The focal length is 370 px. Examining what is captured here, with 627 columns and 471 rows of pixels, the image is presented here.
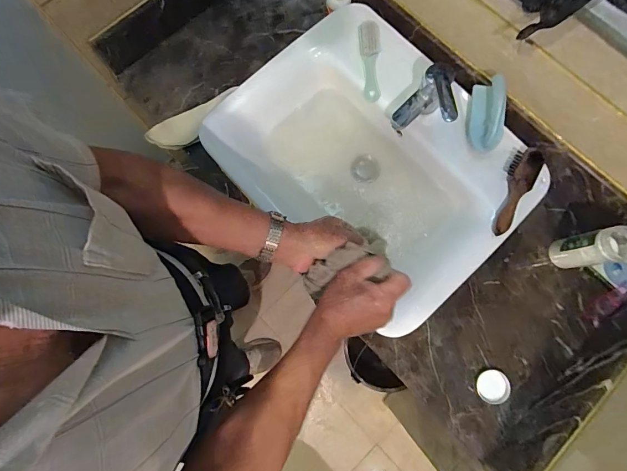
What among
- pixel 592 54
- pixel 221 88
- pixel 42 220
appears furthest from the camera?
pixel 221 88

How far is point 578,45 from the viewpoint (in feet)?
1.838

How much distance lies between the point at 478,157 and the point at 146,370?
631mm

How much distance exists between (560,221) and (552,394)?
13.18 inches

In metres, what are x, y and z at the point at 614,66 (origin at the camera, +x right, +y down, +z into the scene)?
(0.444, -0.251, 0.553)

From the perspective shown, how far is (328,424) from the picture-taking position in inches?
50.35

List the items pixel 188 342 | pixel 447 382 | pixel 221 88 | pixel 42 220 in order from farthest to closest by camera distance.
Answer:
pixel 221 88 → pixel 447 382 → pixel 188 342 → pixel 42 220

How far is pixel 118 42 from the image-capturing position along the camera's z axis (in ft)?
2.503

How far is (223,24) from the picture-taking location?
2.737ft

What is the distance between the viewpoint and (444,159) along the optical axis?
70.0 centimetres

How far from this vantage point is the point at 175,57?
0.822 meters

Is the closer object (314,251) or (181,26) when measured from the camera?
(314,251)

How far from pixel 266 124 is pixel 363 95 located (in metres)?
0.202

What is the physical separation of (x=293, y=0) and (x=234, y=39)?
0.566ft

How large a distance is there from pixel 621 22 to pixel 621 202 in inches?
13.63

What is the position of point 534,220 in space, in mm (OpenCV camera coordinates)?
(443, -31, 757)

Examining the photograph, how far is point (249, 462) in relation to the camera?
1.197 ft

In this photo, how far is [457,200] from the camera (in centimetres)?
69.2

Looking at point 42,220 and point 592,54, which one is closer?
point 42,220

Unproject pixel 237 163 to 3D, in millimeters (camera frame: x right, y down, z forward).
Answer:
(-150, -142, 705)

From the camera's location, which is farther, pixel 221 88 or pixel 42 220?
pixel 221 88

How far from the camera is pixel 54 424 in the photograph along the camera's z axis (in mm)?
188

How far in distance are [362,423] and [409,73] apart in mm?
1088
